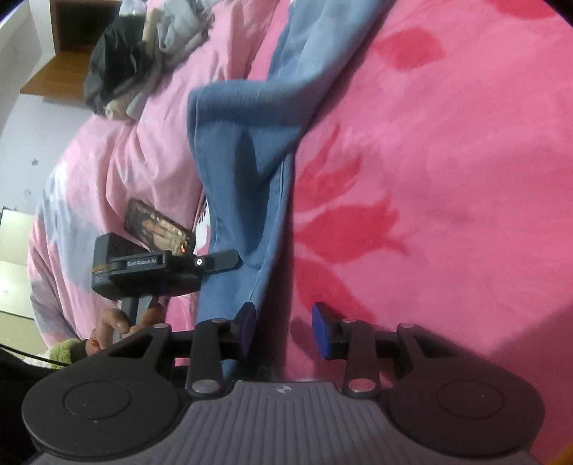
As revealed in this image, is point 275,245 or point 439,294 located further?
point 275,245

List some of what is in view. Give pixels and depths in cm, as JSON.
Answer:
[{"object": "jeans", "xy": [243, 171], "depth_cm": 20.5}]

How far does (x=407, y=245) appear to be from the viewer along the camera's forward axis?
0.11 meters

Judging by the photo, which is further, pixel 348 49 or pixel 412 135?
pixel 348 49

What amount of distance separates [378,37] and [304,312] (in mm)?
198

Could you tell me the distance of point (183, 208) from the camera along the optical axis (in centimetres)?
42.2

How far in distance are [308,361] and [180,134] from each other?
1.203 ft

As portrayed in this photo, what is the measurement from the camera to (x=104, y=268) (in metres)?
0.24

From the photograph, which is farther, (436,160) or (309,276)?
(309,276)

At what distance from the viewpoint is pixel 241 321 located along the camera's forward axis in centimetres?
10.3

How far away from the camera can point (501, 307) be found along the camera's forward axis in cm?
7.1

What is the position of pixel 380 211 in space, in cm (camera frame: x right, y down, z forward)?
(4.9, -1.6, 12.8)

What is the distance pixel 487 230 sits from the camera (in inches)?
3.15

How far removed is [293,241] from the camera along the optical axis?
7.32 inches

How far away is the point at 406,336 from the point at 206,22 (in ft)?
1.64

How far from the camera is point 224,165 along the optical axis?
0.662ft

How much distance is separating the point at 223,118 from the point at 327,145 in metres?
0.09

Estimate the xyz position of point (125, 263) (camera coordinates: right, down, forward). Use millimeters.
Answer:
(-147, 18, 216)
